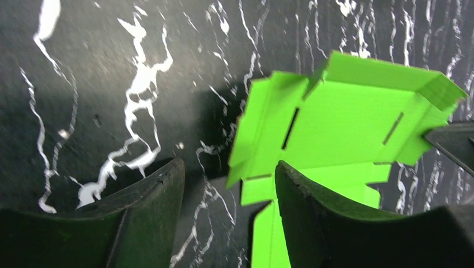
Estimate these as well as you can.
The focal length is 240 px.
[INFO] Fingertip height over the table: 1.8 cm
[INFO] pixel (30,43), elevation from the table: 0.0 cm
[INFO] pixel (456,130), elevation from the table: 6.8 cm
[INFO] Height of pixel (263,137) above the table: 1.9 cm
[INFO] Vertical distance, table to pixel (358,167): 1.8 cm
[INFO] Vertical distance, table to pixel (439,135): 5.8 cm
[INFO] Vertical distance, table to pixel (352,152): 2.2 cm
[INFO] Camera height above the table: 14.2 cm
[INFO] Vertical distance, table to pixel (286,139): 1.7 cm
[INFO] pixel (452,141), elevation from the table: 6.6 cm
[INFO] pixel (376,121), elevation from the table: 3.6 cm
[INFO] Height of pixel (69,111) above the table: 0.0 cm
